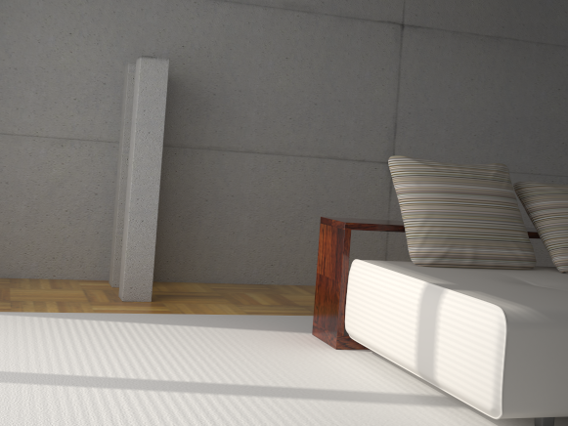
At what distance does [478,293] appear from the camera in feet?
12.4

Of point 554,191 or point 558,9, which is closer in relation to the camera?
point 554,191

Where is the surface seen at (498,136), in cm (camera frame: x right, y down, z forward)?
(196, -70, 785)

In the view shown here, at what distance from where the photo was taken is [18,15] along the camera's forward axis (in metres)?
6.50

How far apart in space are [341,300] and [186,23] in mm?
3048

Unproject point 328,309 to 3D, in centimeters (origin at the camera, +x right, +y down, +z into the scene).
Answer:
(26, 55, 504)

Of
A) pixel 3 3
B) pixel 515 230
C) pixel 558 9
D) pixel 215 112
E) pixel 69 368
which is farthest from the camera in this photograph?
pixel 558 9

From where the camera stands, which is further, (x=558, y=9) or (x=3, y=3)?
(x=558, y=9)

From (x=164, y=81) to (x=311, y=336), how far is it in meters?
2.04

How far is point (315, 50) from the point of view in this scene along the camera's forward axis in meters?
7.25

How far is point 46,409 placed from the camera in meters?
3.43

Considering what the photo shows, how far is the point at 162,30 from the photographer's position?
6842mm

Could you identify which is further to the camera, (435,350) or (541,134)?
(541,134)

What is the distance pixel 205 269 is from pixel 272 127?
1.29 m

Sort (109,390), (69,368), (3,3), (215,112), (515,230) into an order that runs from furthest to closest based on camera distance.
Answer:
(215,112)
(3,3)
(515,230)
(69,368)
(109,390)

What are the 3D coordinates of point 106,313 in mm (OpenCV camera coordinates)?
(-1119, 626, 5513)

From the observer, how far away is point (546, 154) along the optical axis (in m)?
8.02

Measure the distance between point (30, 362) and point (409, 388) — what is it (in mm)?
1793

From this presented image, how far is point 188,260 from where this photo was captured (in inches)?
278

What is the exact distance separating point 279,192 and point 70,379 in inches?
141

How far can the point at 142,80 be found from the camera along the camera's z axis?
5.88 metres

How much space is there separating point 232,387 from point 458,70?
4.62m

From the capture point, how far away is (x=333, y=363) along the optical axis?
14.9ft
